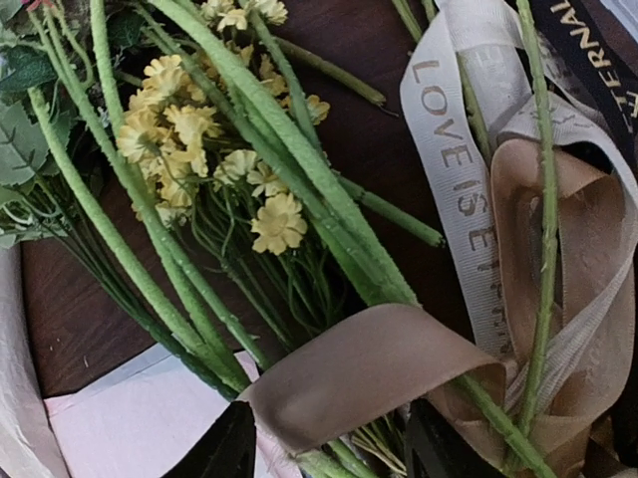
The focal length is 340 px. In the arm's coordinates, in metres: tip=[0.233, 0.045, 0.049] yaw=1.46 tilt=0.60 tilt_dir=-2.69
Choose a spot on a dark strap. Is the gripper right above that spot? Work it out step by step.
Dark strap: at (587, 50)
Where the gripper would land: (329, 417)
Offset right in the picture ≈ 0.094 m
Offset up in the picture ≈ 0.115 m
Picture right, in the arm's axes = (cos(yaw), sin(yaw)) = (cos(1.46), sin(1.46)) = (0.111, 0.994)
Picture up, in the arm's axes = (-sin(yaw), cos(yaw)) = (-0.994, 0.111)
Move = offset right · picture right + offset up · picture up = 0.094 · (0.111, 0.994) + 0.115 · (-0.994, 0.111) = (-0.104, 0.106) m
New position = tip + move = (0.233, 0.045) + (-0.104, 0.106) = (0.129, 0.151) m
Length of the move = √((-0.104)² + 0.106²) = 0.148 m
Lined up (within 0.02 m)? 0.148 ≥ 0.02, so no
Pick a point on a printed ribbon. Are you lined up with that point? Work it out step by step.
Printed ribbon: at (448, 150)
Where the gripper would land: (329, 417)
Offset right in the picture ≈ 0.037 m
Offset up in the picture ≈ 0.083 m
Picture right, in the arm's axes = (cos(yaw), sin(yaw)) = (cos(1.46), sin(1.46)) = (0.111, 0.994)
Picture up, in the arm's axes = (-sin(yaw), cos(yaw)) = (-0.994, 0.111)
Move = offset right · picture right + offset up · picture up = 0.037 · (0.111, 0.994) + 0.083 · (-0.994, 0.111) = (-0.078, 0.046) m
New position = tip + move = (0.233, 0.045) + (-0.078, 0.046) = (0.155, 0.091) m
Length of the move = √((-0.078)² + 0.046²) = 0.091 m
Lined up (within 0.02 m)? 0.091 ≥ 0.02, so no
